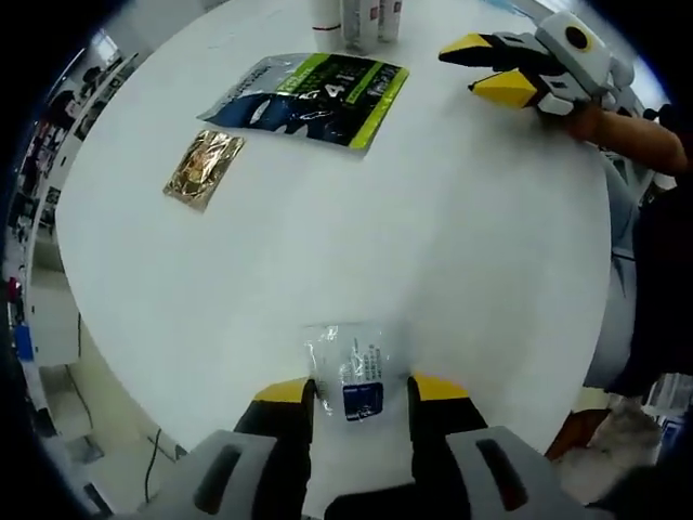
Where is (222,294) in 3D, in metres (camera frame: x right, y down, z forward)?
(-0.075, 0.011, 0.113)

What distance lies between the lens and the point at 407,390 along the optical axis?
0.108 m

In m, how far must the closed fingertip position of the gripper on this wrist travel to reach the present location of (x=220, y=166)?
0.156

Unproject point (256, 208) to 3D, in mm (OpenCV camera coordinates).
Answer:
(-57, -38, 118)

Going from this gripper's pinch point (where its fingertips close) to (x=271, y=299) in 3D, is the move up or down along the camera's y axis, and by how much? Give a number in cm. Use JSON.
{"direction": "up", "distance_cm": 3.8}

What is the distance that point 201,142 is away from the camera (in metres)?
0.129

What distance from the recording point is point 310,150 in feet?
0.406

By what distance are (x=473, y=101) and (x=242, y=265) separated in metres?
0.213

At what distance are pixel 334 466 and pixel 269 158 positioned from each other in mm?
195

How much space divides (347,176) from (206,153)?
0.115 metres

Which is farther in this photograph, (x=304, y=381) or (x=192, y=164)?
(x=192, y=164)

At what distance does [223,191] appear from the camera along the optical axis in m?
0.121

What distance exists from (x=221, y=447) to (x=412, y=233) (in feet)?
0.414

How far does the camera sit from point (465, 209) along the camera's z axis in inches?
4.68

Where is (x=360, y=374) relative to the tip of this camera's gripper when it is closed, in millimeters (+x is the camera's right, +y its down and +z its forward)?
(4, 0, -16)

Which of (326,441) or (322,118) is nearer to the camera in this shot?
(326,441)

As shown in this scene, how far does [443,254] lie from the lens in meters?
0.116

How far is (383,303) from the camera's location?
0.113 meters

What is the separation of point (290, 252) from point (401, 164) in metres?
0.081

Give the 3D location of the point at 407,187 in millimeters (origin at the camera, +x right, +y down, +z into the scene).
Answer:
(29, -49, 120)

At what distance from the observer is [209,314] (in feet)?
0.365

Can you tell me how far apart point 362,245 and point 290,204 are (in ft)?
0.150

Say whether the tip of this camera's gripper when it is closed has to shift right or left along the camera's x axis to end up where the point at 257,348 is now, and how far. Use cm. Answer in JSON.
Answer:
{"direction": "left", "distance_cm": 5.0}

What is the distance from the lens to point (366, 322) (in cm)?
11.2
